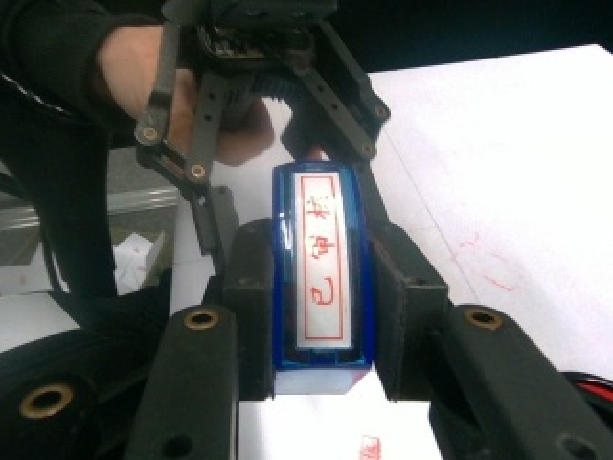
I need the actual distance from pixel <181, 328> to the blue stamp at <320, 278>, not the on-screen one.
3.3 cm.
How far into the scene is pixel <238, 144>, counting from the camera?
21.7 cm.
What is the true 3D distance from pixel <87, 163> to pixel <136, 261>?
75.3 cm.
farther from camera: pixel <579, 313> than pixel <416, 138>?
No.
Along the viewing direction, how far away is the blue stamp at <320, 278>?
8.8 cm.
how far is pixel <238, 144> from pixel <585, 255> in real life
25.0 cm.
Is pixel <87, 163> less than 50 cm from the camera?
Yes.
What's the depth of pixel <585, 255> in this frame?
29.9 cm.
